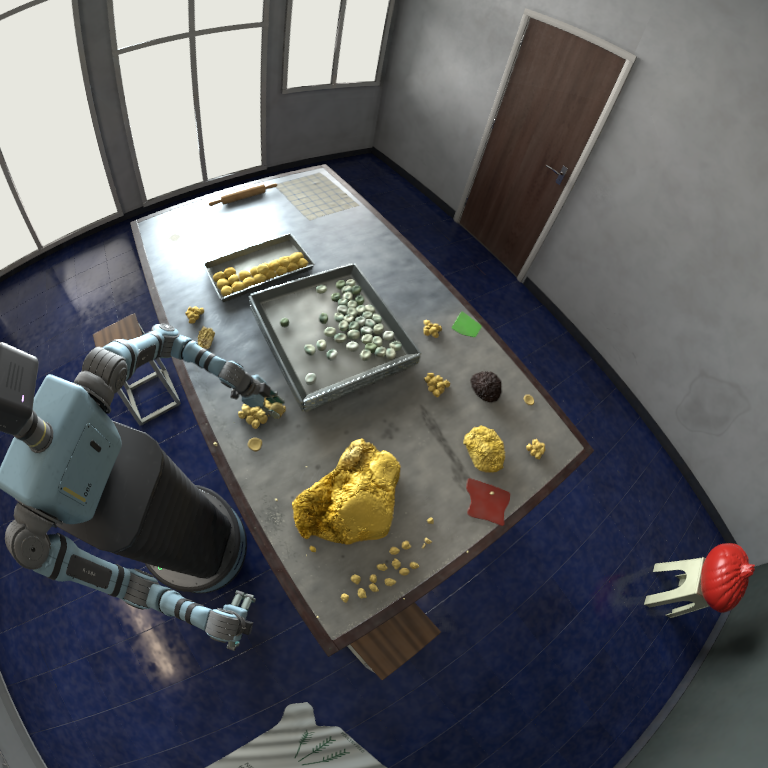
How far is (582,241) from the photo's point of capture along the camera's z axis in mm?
2453

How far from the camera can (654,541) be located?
2.081 meters

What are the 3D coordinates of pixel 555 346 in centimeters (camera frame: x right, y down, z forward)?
(130.3, -28.5, 280.5)

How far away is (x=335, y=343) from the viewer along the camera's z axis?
1510 mm

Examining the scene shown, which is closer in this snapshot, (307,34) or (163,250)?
(163,250)

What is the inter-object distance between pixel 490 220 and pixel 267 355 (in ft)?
8.128

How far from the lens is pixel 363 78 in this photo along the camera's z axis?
3073 mm

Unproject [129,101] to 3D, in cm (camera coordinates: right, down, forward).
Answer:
(-196.5, -218.1, 205.1)

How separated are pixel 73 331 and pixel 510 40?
3.779 metres

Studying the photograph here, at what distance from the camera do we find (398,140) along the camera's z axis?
11.551ft

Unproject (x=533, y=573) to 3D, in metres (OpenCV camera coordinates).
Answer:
(0.825, 1.046, 1.906)

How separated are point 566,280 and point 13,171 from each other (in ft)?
14.613

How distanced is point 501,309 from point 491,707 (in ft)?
8.709

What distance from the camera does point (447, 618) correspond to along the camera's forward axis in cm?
173.2

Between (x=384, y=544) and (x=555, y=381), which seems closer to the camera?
(x=384, y=544)

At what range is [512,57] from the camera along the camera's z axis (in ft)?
6.748

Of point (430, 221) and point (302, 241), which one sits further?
point (430, 221)

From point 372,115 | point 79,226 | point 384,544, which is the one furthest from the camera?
point 372,115

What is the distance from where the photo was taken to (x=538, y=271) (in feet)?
9.597

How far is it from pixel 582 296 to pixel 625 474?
52.57 inches

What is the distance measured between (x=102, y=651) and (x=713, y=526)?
161.04 inches

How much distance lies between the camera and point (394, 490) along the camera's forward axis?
1.246m

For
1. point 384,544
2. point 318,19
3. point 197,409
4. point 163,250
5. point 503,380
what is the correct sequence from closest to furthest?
point 384,544 < point 197,409 < point 503,380 < point 163,250 < point 318,19
